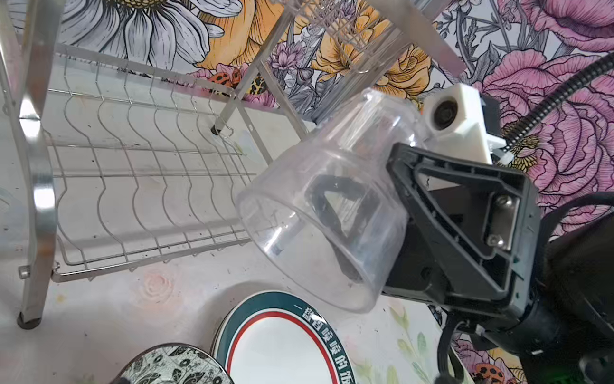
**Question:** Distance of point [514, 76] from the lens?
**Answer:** 27.2 inches.

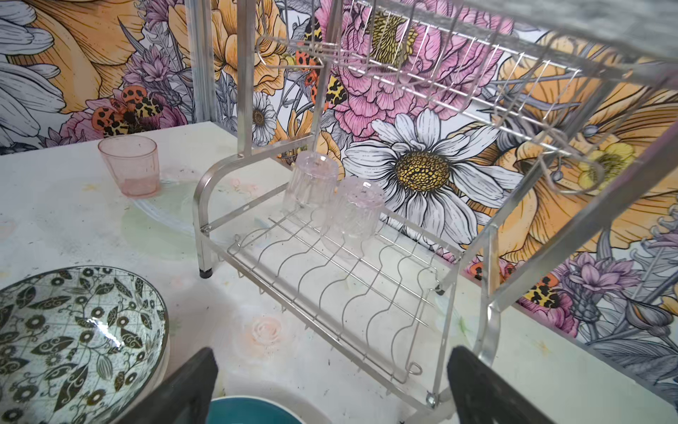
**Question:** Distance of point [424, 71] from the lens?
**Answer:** 16.1 inches.

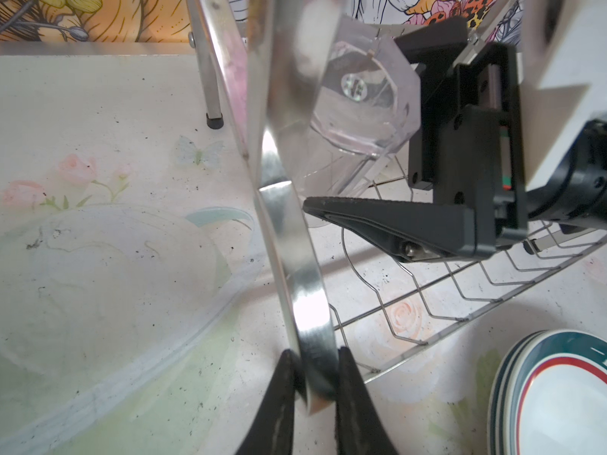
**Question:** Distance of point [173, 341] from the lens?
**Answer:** 7.5 inches.

